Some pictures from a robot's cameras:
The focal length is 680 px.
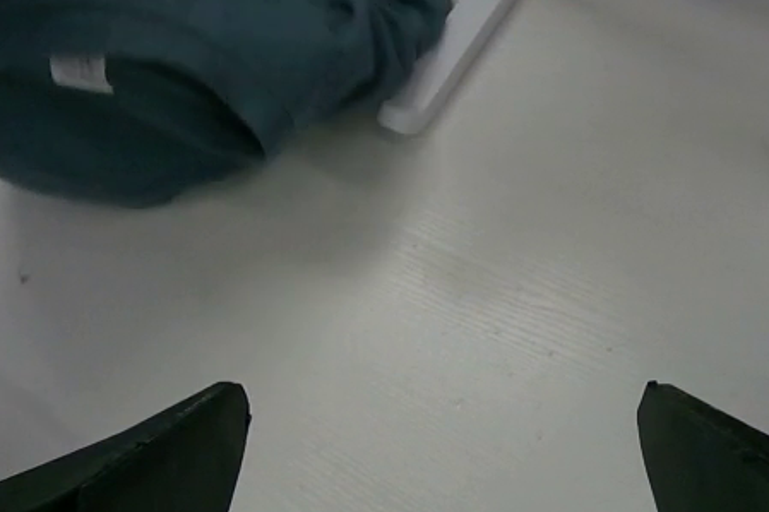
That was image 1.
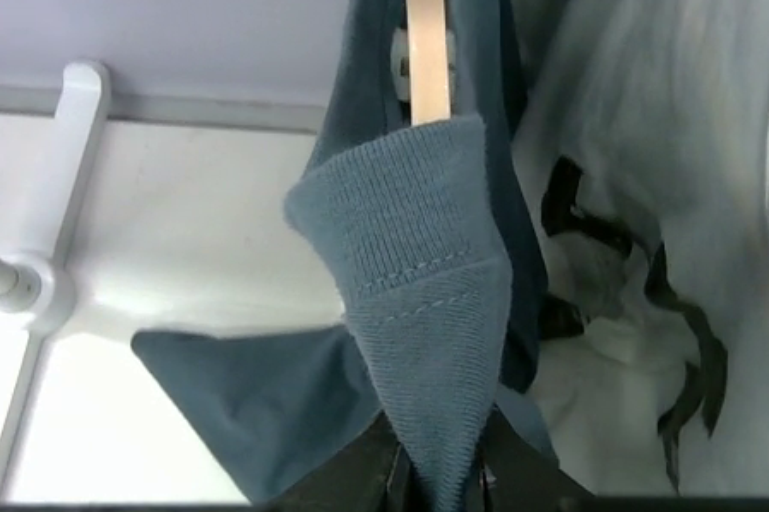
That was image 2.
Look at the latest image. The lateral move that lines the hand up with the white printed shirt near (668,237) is 3 in right.
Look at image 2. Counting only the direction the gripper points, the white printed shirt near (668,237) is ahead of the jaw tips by 4 in.
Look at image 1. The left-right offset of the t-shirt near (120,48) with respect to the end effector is 7 in left.
